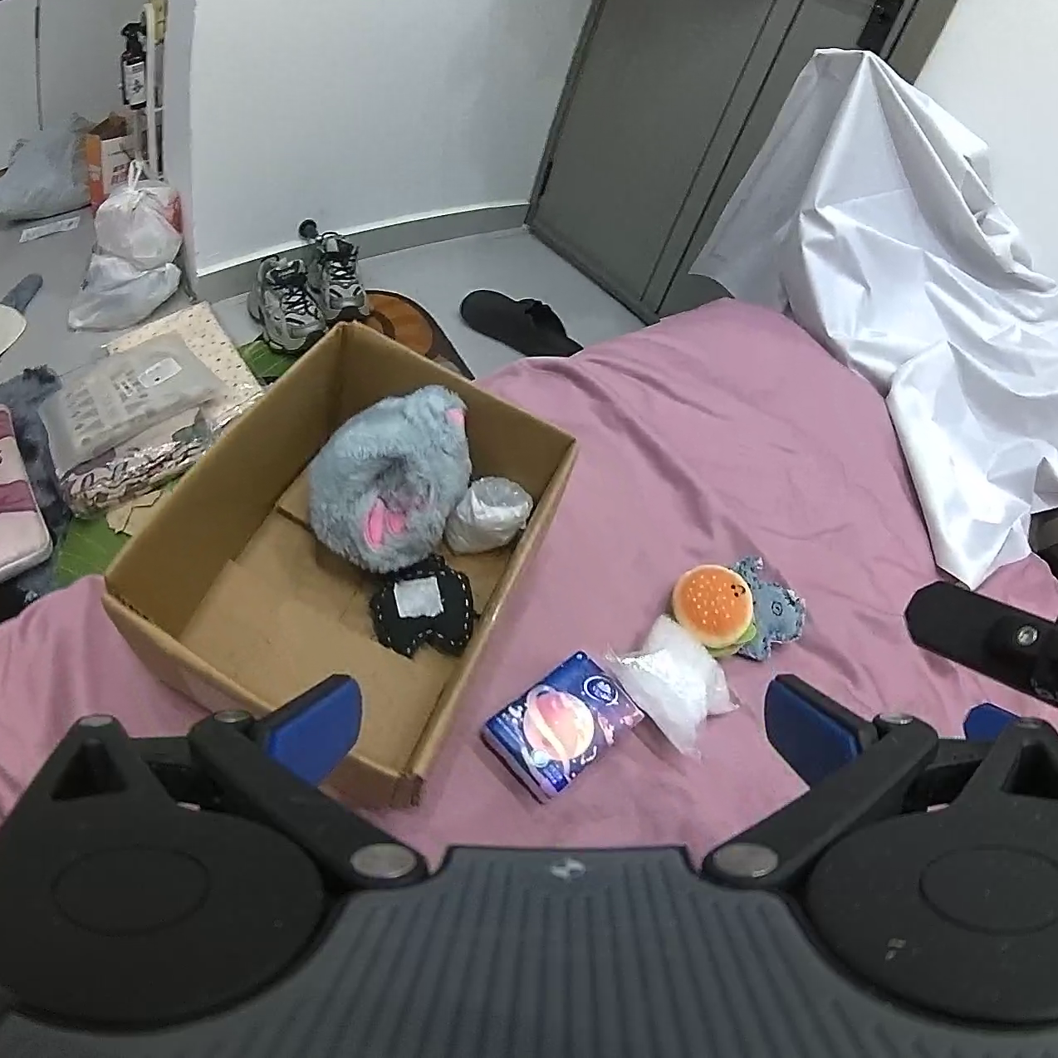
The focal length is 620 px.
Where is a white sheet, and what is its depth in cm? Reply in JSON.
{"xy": [864, 223], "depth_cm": 58.8}
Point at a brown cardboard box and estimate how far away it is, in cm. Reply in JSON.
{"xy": [227, 599], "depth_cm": 28.8}
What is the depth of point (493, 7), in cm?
90.5
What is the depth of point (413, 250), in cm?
130.2
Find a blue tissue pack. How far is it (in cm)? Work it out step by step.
Location: (569, 718)
Endpoints: (530, 689), (595, 761)
Apparent size = √((595 - 530)² + (761 - 689)²) = 97 px
Physical size ≈ 4.8 cm
Distance from the camera = focal length × physical size / apparent size = 620 × 4.8 / 97 = 30.7 cm
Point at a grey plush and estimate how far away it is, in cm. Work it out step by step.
Location: (398, 456)
Endpoints: (348, 559), (432, 385)
Apparent size = √((432 - 348)² + (559 - 385)²) = 193 px
Physical size ≈ 9.5 cm
Distance from the camera = focal length × physical size / apparent size = 620 × 9.5 / 193 = 30.5 cm
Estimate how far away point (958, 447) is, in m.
0.58
